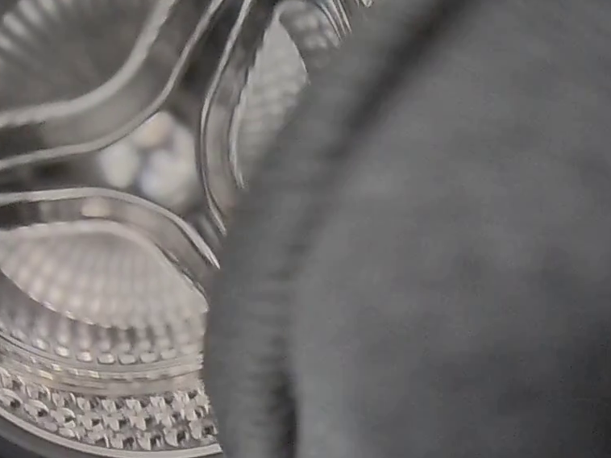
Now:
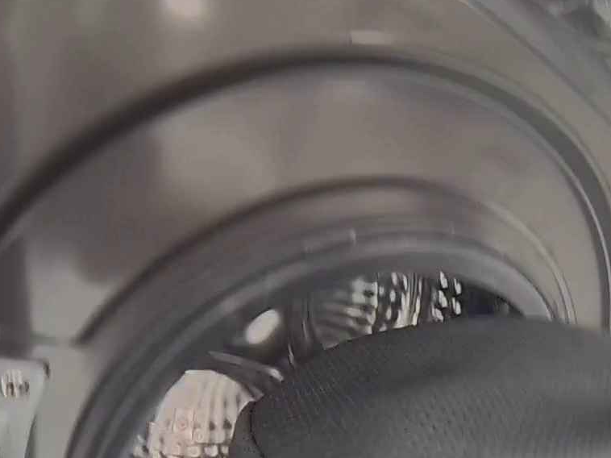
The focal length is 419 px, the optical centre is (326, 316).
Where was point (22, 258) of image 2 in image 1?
moved
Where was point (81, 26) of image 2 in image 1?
out of view
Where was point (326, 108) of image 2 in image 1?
out of view
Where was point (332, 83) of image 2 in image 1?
out of view
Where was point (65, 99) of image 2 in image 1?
out of view
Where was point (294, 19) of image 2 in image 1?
out of view
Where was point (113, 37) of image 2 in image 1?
out of view
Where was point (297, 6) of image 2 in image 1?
out of view
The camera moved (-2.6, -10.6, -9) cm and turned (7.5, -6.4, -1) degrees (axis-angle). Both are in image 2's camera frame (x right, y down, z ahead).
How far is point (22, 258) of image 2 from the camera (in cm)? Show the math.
Same point in image 1: it moved, so can't triangulate
Depth by eye ≈ 11.7 cm
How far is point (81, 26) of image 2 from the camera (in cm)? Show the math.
Same point in image 1: out of view, so can't triangulate
Depth by eye ≈ 9.6 cm
